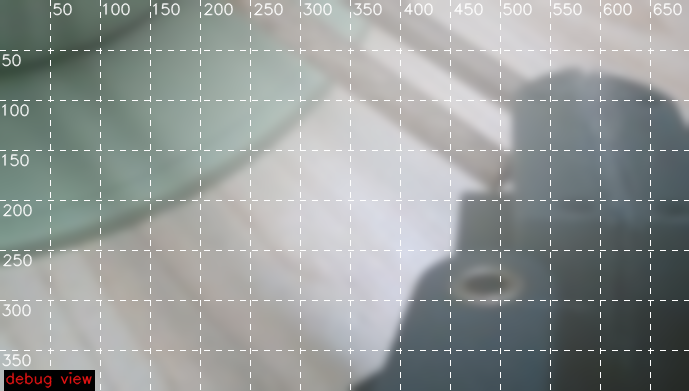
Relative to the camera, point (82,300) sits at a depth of 6.1 in.
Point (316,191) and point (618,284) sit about 3.6 in from each other.
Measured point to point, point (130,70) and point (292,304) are 2.3 in apart.
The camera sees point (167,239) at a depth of 6.3 in.
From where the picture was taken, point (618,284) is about 3.1 in away.
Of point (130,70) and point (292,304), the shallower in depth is point (292,304).
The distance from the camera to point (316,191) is 6.5 in.
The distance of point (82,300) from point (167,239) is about 0.6 in.
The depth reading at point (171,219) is 6.4 in.
